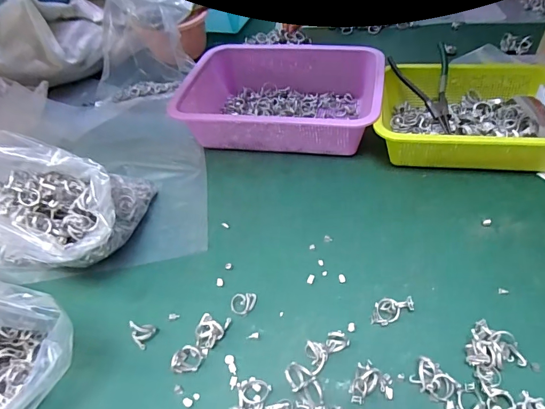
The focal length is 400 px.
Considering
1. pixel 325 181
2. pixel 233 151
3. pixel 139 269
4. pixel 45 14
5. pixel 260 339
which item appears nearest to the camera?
pixel 260 339

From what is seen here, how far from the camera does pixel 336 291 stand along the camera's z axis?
429 mm

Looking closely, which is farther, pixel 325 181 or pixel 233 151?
pixel 233 151

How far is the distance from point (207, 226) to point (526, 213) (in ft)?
1.30

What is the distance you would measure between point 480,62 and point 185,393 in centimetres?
59.4

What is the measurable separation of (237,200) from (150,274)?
145mm

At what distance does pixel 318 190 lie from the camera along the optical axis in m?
0.55

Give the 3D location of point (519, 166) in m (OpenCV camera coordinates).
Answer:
(0.327, -0.050, 0.506)

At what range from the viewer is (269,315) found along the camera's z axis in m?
0.42

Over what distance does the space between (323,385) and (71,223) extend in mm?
302

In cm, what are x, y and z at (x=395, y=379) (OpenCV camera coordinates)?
(11.1, 15.8, 35.4)

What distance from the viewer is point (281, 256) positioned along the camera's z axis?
474mm

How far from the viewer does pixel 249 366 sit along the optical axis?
15.19 inches

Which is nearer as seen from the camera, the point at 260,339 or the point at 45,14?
the point at 260,339

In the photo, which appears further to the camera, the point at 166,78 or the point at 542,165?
the point at 166,78

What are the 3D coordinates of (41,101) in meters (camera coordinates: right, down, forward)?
(-0.393, -0.177, 0.728)

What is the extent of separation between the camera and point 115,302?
1.504 ft

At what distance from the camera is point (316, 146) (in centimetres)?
58.4

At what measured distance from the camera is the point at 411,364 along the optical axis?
0.36 meters

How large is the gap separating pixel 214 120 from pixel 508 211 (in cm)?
41.8

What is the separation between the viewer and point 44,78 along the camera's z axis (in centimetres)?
75.9

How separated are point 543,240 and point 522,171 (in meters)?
0.12

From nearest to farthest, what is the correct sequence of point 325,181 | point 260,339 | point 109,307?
point 260,339 → point 109,307 → point 325,181
